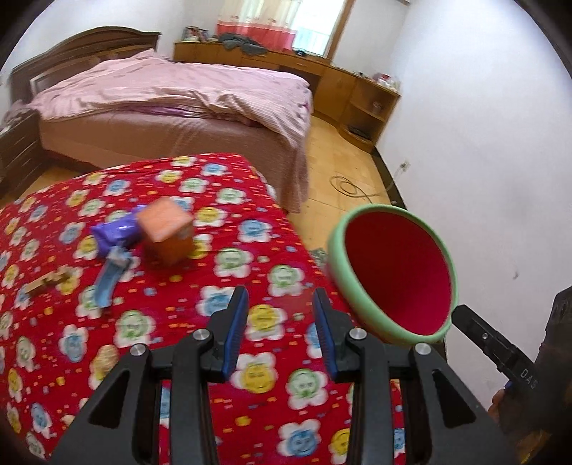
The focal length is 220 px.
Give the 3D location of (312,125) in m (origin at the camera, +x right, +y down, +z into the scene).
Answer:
(0.354, -1.351, 2.407)

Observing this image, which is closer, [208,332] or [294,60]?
[208,332]

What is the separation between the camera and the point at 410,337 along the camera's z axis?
0.201 metres

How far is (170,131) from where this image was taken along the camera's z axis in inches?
28.67

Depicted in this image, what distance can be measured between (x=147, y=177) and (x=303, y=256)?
10.21 inches

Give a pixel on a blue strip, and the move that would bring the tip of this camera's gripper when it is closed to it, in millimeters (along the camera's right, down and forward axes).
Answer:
(110,282), offset (-171, 10, 34)

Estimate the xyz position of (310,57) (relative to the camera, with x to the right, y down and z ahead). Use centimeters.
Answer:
(38.2, -255.3, 235.6)

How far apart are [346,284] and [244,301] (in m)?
0.161

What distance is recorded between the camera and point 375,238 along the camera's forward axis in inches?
15.18

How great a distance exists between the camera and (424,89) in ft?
4.174

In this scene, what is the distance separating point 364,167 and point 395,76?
4.309ft

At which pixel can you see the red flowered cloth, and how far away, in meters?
[264, 357], 0.169 meters

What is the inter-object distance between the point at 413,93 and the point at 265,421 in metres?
2.353

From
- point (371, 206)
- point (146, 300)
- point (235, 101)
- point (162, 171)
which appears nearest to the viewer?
point (146, 300)

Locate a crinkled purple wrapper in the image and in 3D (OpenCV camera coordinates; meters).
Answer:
(114,234), at (-0.180, -0.002, 0.183)

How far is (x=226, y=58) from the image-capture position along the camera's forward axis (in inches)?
87.68

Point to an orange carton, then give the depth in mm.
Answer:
[166, 230], 179 mm

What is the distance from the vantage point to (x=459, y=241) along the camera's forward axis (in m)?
0.836

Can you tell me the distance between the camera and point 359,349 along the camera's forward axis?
6.9 cm

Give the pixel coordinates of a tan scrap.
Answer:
(48,281)

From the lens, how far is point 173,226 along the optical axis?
18.4 centimetres

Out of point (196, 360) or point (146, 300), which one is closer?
point (196, 360)
